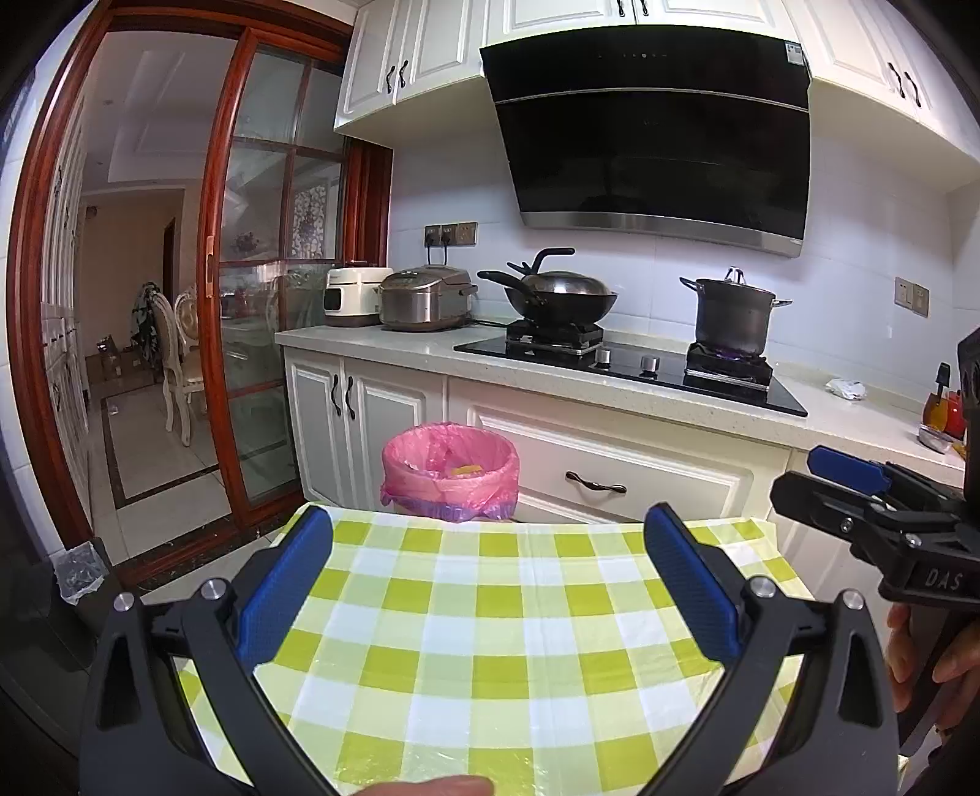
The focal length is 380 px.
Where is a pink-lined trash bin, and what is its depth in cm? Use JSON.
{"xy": [420, 479], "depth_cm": 57.0}
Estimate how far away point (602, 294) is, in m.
0.901
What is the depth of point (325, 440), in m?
1.199
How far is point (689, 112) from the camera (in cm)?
63.7
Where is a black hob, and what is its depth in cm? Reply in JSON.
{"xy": [750, 394], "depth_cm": 63.6}
